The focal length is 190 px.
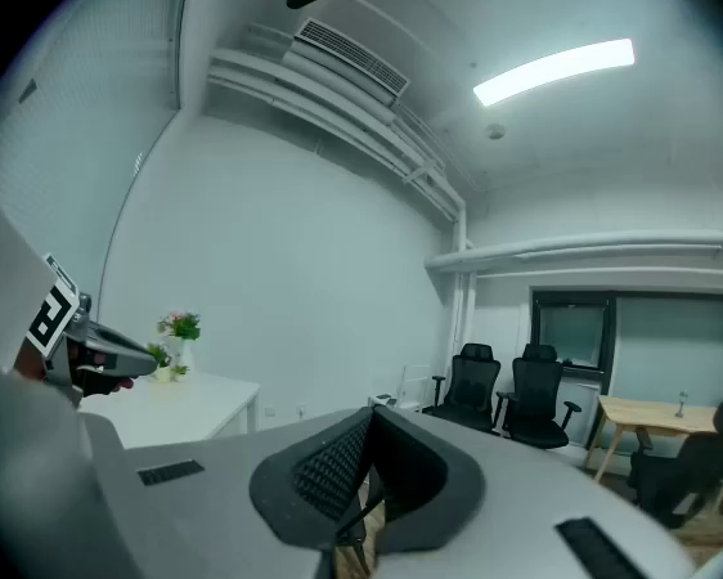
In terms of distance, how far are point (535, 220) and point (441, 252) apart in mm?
1344

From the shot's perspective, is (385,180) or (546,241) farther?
(385,180)

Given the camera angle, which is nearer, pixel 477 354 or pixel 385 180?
pixel 477 354

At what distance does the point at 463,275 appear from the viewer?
239.0 cm

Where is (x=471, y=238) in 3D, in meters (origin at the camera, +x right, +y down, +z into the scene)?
(1.484, -0.722, 2.394)

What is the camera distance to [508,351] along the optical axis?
6.012 ft

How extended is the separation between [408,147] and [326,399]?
8.158ft

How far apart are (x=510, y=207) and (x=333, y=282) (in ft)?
7.811

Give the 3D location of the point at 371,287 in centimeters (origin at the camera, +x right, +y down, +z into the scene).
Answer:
(9.8, -2.0, 197.9)

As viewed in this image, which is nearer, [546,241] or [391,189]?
[546,241]

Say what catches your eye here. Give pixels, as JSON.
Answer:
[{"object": "chair leg", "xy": [354, 542]}]

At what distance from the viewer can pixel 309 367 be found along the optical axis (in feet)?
5.101

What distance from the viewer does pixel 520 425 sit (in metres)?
1.140

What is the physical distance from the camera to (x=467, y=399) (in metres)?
1.657

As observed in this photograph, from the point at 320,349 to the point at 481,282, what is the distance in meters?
2.171

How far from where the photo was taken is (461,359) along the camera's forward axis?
6.468ft

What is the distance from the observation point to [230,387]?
2.683 feet

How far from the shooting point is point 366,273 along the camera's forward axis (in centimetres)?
195.7
